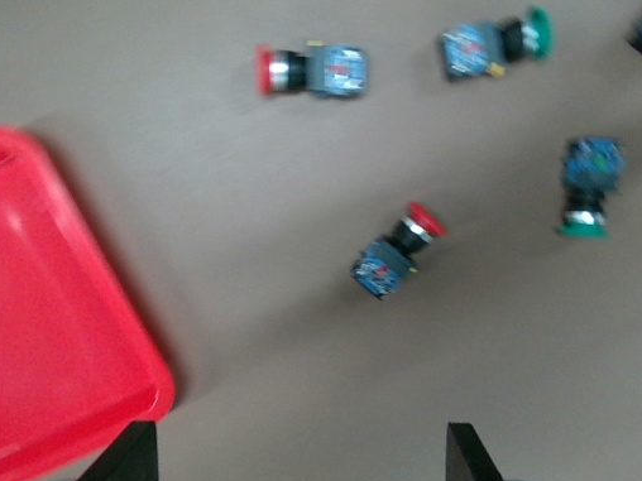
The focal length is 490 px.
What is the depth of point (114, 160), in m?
0.391
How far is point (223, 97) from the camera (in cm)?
38.7
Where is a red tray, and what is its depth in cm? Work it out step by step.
Location: (44, 362)
Edge pixels: (49, 162), (49, 470)
Size in pixels = 470 - 162 = 308 px
Real size ~ 25.5 cm
Distance = focal length * real size / size in pixels = 490 * 25.5 / 308 = 40.6 cm
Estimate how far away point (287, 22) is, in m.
0.379
